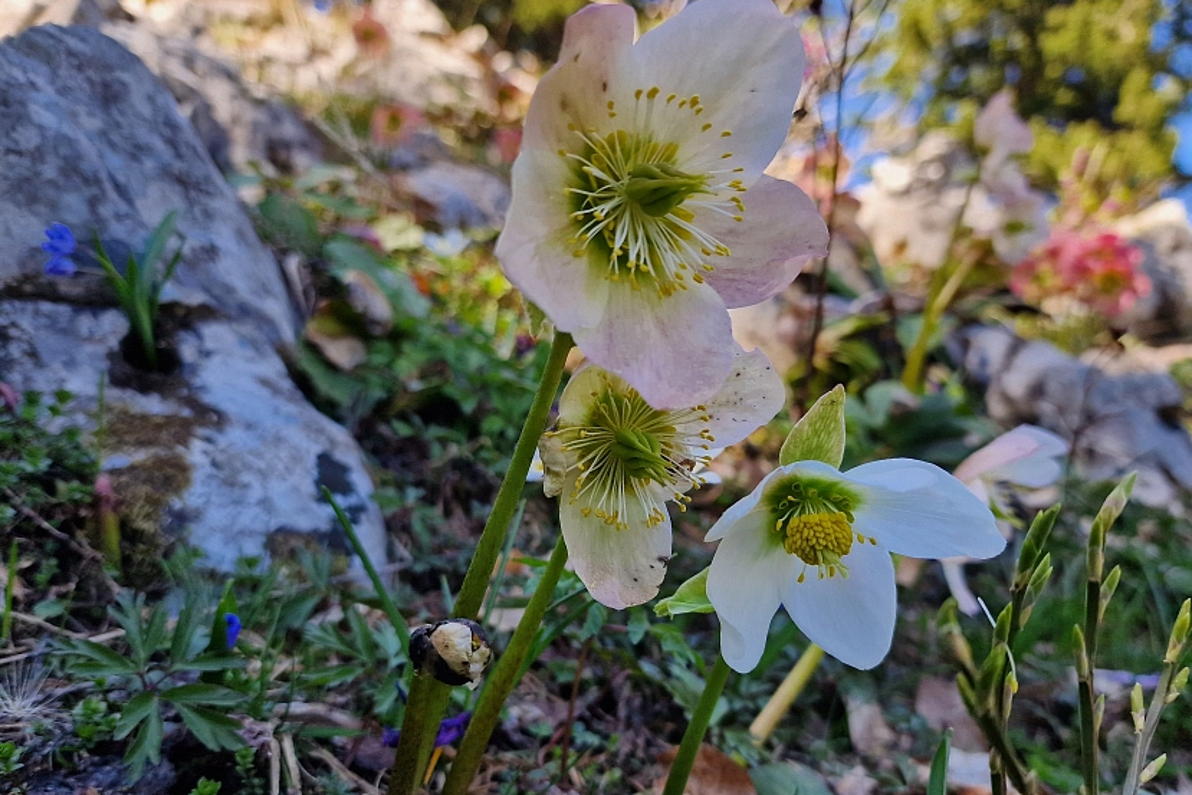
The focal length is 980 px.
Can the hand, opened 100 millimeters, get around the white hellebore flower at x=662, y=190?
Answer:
Yep.
